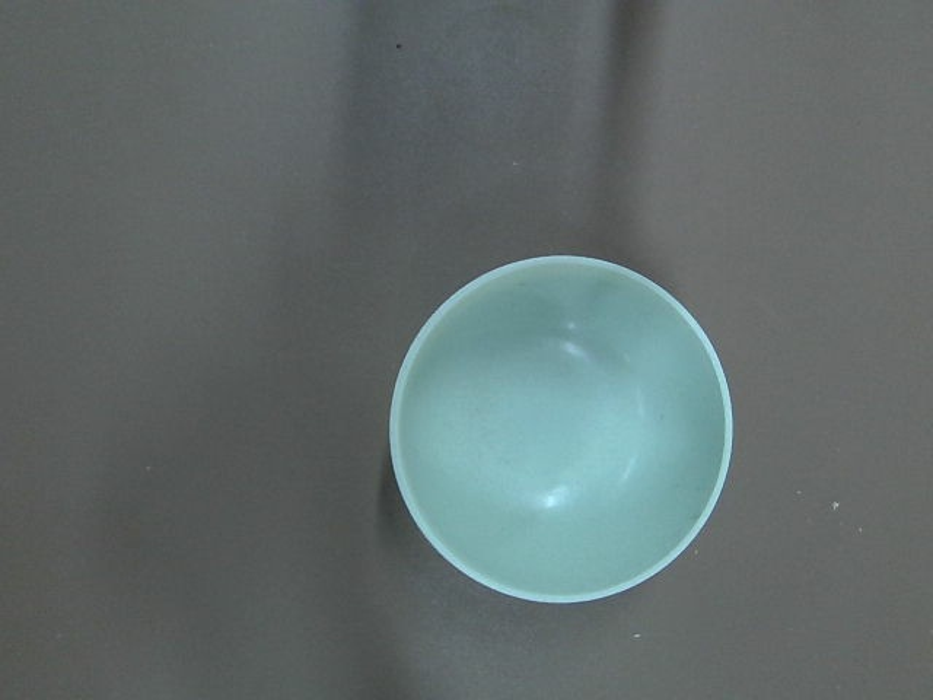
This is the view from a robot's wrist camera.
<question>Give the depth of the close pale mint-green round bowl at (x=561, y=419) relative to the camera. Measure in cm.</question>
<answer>about 31.6 centimetres</answer>
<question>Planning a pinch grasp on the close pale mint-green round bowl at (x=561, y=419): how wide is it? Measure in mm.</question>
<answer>about 134 millimetres</answer>
